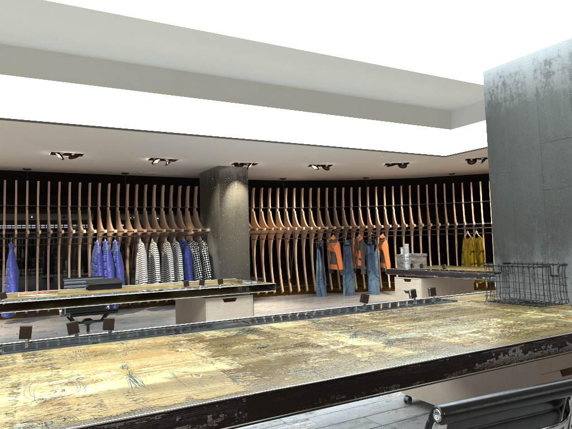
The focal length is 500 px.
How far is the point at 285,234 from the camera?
11.8 meters

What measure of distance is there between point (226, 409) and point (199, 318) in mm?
4240

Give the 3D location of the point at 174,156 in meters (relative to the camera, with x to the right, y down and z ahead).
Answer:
(-1.95, -0.87, 8.63)

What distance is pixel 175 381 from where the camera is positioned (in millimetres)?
1707

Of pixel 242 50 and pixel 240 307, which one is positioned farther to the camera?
pixel 240 307

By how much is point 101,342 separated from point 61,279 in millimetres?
14693

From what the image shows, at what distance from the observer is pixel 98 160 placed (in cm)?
885

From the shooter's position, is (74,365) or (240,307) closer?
(74,365)

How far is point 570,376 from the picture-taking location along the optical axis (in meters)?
2.90

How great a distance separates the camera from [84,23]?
11.3ft

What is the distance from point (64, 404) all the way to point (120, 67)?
328 cm

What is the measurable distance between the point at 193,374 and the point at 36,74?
121 inches

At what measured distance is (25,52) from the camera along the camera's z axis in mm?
3815

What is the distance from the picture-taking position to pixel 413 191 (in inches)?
693

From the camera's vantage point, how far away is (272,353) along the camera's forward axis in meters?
2.10

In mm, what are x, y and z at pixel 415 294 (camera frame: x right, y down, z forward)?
(955, 651, 3658)

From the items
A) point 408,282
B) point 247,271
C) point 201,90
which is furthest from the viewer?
point 247,271

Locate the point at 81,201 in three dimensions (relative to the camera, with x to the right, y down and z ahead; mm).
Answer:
(-6490, -147, 15745)

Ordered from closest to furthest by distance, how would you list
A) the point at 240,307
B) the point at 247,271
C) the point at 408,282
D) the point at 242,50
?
the point at 242,50 < the point at 240,307 < the point at 408,282 < the point at 247,271

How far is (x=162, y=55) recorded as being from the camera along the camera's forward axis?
4.05 meters

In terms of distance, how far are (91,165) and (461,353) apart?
868 cm

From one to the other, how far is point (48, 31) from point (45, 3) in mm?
437

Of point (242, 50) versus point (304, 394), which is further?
point (242, 50)
